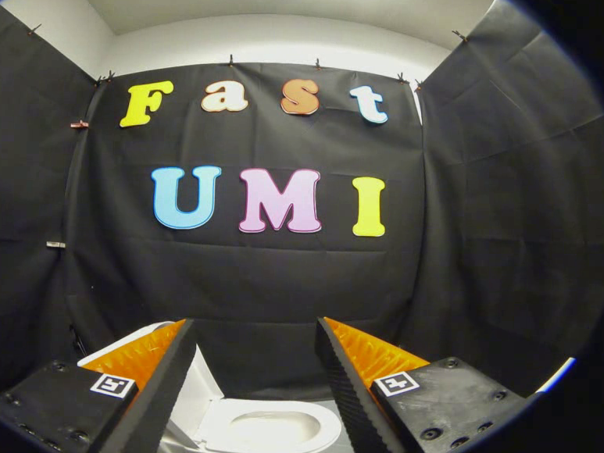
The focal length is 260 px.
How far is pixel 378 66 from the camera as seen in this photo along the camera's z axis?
139.7 centimetres

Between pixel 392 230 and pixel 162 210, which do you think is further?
pixel 392 230

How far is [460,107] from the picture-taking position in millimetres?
955

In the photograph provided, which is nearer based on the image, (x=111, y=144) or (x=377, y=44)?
(x=111, y=144)

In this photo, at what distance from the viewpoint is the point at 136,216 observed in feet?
3.076

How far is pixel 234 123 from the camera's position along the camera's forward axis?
3.748 ft

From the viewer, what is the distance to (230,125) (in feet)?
3.723

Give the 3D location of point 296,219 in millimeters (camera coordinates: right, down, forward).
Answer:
(-22, -31, 1062)

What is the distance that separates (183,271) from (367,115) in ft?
4.179

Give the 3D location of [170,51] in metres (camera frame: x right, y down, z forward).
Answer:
(-0.848, -1.422, 1.209)

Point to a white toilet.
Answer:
(291, 451)

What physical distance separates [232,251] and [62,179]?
3.153 ft

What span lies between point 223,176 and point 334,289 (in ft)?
2.397

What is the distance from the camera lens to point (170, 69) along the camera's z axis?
3.838ft

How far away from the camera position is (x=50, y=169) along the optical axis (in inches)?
28.35

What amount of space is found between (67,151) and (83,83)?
2.005 feet

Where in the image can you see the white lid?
(203, 397)

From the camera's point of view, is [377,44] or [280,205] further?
[377,44]

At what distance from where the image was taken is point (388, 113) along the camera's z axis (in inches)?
50.13
